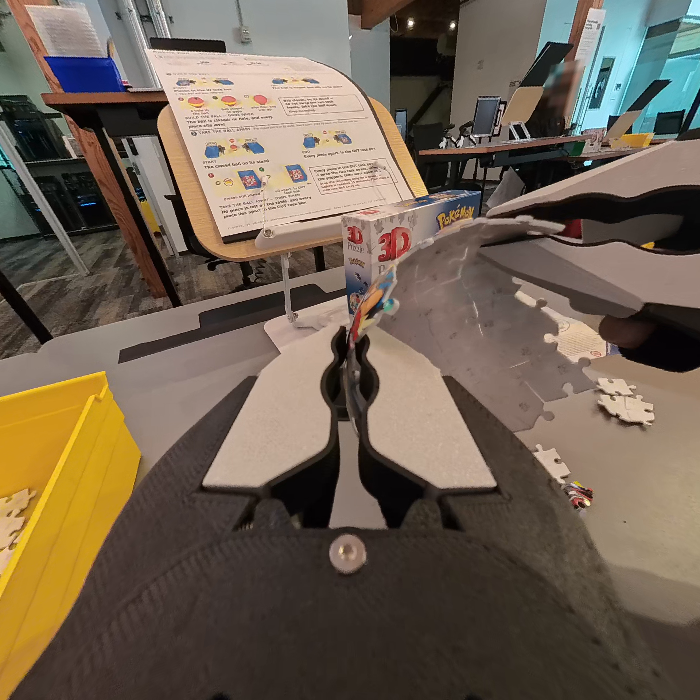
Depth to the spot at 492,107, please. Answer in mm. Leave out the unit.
2824
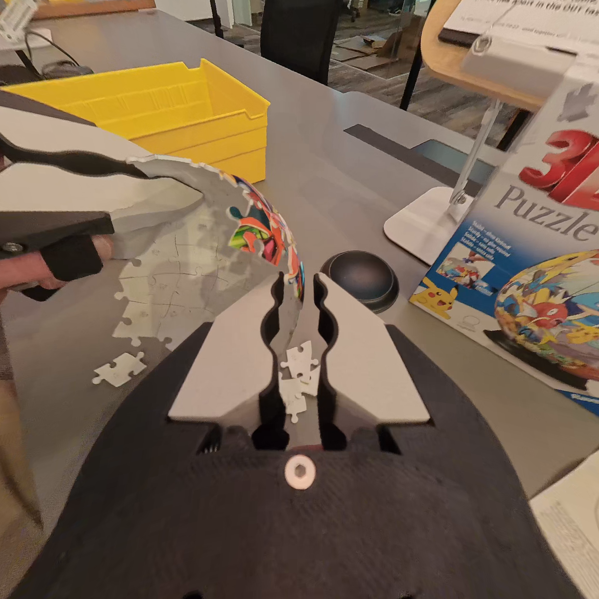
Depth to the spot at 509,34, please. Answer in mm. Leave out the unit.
200
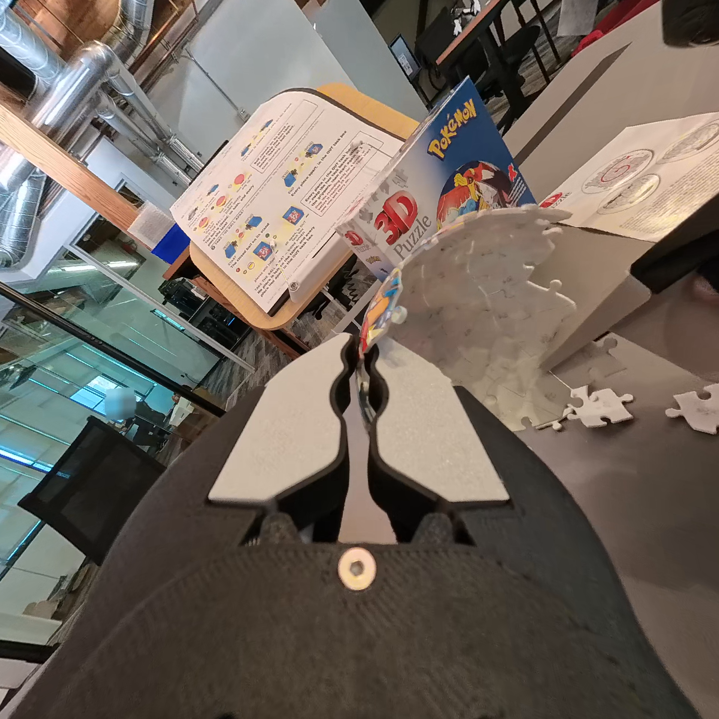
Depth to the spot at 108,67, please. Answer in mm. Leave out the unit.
2161
